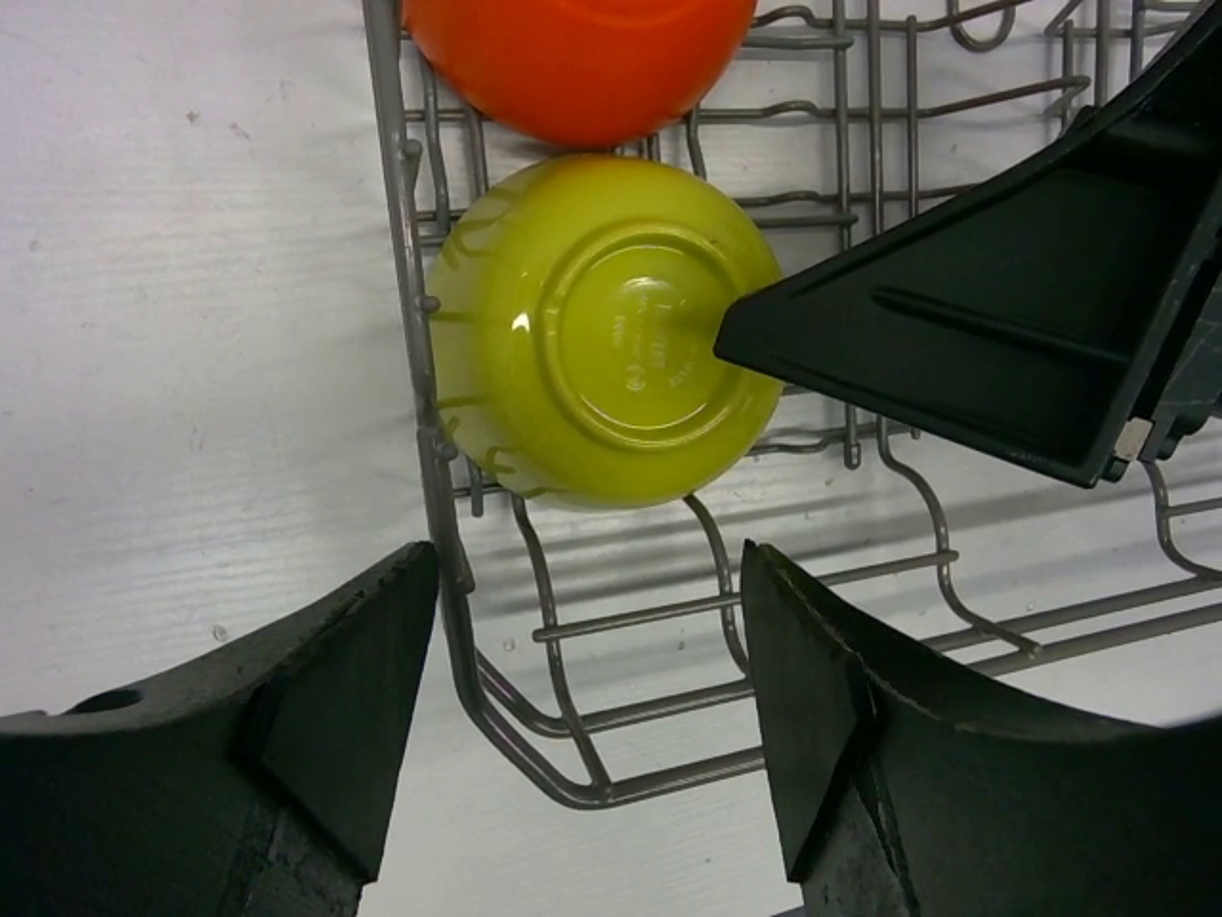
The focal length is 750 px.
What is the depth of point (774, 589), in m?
0.118
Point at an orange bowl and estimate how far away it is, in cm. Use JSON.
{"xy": [569, 71], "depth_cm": 19.7}
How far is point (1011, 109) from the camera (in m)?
0.284
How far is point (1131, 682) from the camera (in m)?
0.359
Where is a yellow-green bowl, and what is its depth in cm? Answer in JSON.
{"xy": [587, 277], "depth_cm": 19.0}
